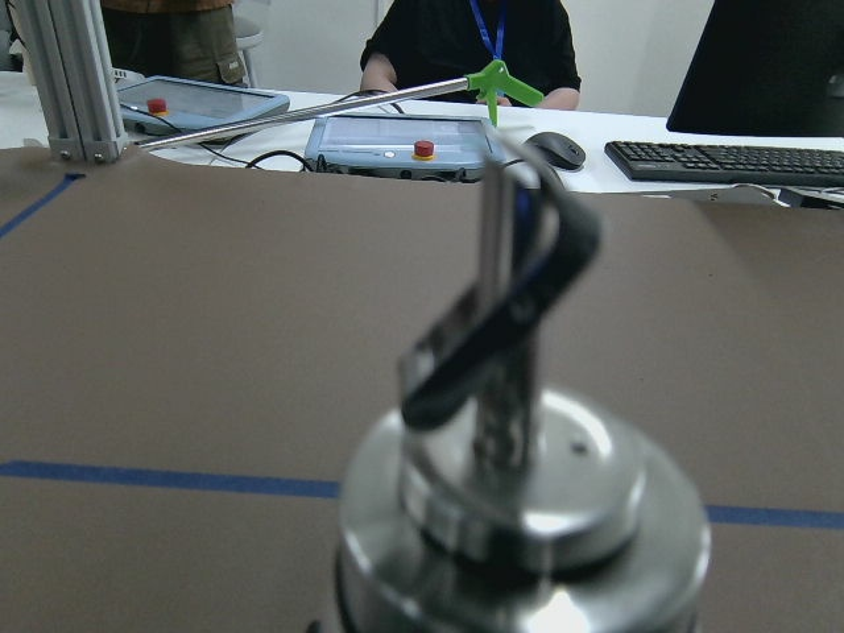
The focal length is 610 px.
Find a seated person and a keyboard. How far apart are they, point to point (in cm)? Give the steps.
Seated person: at (468, 40), depth: about 153.5 cm
Keyboard: at (739, 161), depth: about 99.4 cm
Difference in the image plane: about 59.6 cm
Depth difference = 153.5 - 99.4 = 54.1 cm
Total distance = sqrt(difference in the image plane^2 + depth difference^2) = sqrt(59.6^2 + 54.1^2) = 80.5 cm
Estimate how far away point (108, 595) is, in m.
0.245
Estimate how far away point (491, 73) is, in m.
1.039
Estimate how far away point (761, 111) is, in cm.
69.9
